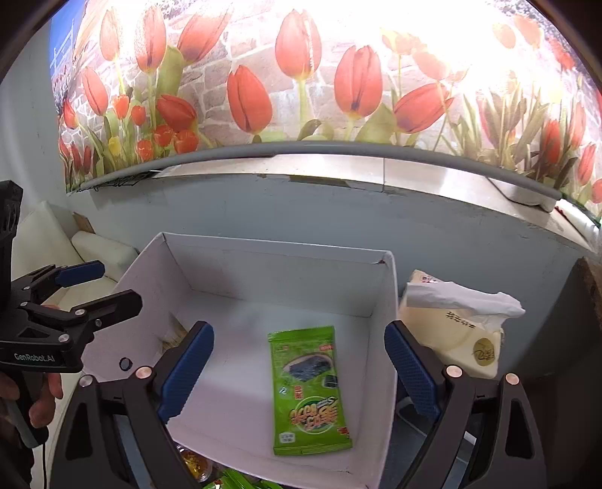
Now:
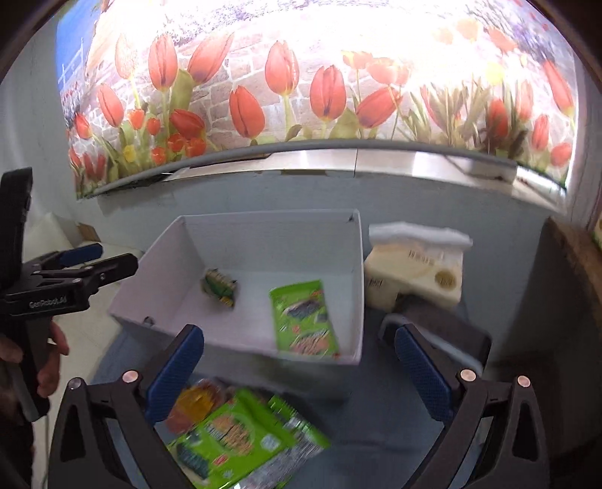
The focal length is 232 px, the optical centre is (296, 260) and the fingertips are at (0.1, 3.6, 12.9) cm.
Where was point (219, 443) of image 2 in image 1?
out of view
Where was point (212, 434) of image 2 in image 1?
out of view
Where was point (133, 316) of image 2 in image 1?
[106, 362]
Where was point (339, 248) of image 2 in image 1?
[361, 289]
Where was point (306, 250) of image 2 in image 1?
[317, 290]
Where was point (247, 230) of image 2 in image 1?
[240, 259]
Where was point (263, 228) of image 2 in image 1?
[262, 259]
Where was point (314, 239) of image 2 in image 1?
[329, 279]
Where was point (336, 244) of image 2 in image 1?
[357, 288]
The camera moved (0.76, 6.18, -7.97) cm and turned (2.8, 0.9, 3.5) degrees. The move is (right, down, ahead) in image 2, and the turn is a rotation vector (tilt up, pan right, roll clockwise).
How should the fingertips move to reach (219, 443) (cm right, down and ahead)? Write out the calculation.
Match in image 1: out of view, so can't triangulate
Estimated depth ≈ 15.8 cm
Right of the camera ≈ -7.3 cm
Down from the camera ≈ 17.3 cm
From the fingertips = (right, down, depth) - fingertips = (-7.3, 17.3, 15.8) - (0.1, 3.6, 12.9) = (-7.4, 13.7, 2.9) cm
Is that point where the fingertips would close? no
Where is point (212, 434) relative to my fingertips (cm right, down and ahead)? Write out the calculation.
Match in image 1: out of view, so can't triangulate
Estimated depth ≈ 16.4 cm
Right of the camera ≈ -8.0 cm
Down from the camera ≈ 16.7 cm
From the fingertips = (right, down, depth) - fingertips = (-8.0, 16.7, 16.4) - (0.1, 3.6, 12.9) = (-8.1, 13.1, 3.5) cm
Is that point where the fingertips would close? no
